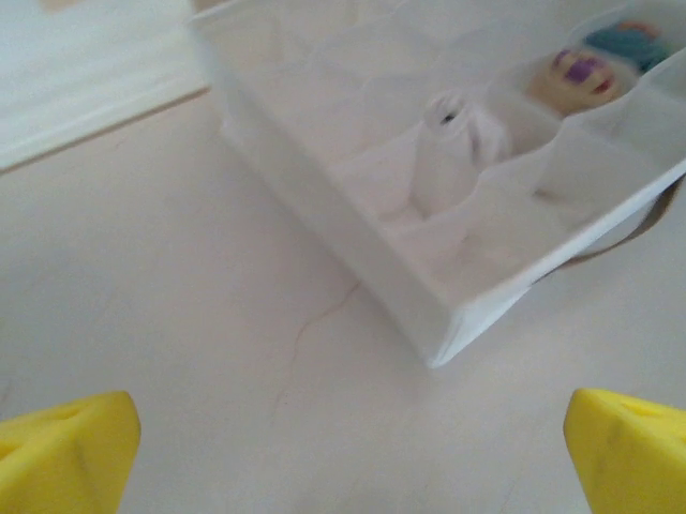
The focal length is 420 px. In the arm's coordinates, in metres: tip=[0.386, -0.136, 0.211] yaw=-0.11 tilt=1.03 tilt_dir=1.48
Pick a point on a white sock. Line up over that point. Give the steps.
White sock: pixel (456, 145)
Spot straight below the gripper: (362, 487)
Gap right in the image ≈ 0.073 m
Gap up in the image ≈ 0.201 m
Image right, in the arm's axes = (cos(yaw), sin(yaw)) = (cos(-0.11), sin(-0.11)) = (0.994, -0.110)
Image up, in the arm's axes = (-sin(yaw), cos(yaw)) = (0.110, 0.994)
Move = gap right × image right + gap up × image up = 0.073 × (0.994, -0.110) + 0.201 × (0.110, 0.994) = (0.095, 0.192) m
New position = tip + move = (0.386, -0.136) + (0.095, 0.192) = (0.481, 0.056) m
Distance to move = √(0.095² + 0.192²) = 0.214 m
Lined up to begin with (within 0.02 m)? 0.214 ≥ 0.02, so no
